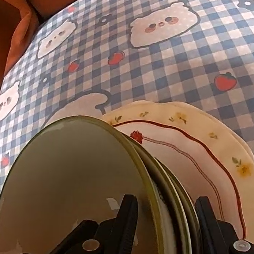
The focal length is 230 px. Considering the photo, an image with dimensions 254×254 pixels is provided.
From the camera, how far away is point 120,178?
120 mm

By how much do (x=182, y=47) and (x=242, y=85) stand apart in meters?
0.091

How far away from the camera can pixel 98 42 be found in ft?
1.102

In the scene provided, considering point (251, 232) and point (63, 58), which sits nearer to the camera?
point (251, 232)

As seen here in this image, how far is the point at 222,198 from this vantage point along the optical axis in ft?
0.437

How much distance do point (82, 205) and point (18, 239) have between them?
53 millimetres

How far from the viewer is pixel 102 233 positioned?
0.280 ft

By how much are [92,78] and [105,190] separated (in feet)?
0.688

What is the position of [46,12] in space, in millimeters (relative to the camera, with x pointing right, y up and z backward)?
(-196, 265, -455)

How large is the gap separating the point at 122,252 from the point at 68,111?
25.2cm

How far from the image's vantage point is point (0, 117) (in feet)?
1.319

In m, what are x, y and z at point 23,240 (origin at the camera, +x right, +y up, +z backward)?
(-0.073, -0.074, -0.128)

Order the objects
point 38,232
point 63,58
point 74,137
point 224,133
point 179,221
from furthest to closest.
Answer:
1. point 63,58
2. point 224,133
3. point 38,232
4. point 74,137
5. point 179,221

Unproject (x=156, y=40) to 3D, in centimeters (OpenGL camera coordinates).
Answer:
(3.6, 11.4, -28.1)

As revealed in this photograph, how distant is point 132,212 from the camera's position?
3.87 inches

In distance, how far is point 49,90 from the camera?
13.65 inches

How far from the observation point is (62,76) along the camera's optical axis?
1.134ft

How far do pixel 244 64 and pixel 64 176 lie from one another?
0.673 feet

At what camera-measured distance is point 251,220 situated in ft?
0.401

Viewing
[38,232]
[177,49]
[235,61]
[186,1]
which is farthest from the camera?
[186,1]

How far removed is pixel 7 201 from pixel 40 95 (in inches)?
10.10

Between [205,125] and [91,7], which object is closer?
[205,125]
